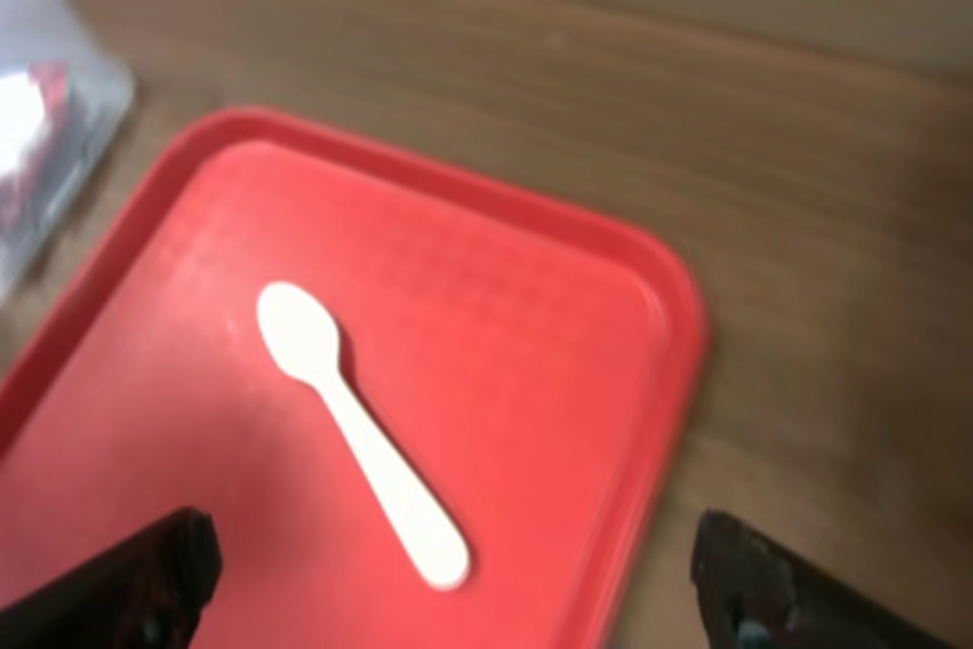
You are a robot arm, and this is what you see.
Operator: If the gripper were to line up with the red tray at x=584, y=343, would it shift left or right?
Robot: right
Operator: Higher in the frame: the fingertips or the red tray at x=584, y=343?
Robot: the red tray at x=584, y=343
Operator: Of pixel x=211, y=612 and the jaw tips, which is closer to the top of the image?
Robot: the jaw tips
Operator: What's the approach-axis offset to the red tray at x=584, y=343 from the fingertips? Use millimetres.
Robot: 174
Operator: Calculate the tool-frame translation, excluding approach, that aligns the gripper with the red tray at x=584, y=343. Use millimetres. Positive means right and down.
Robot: (61, 52)
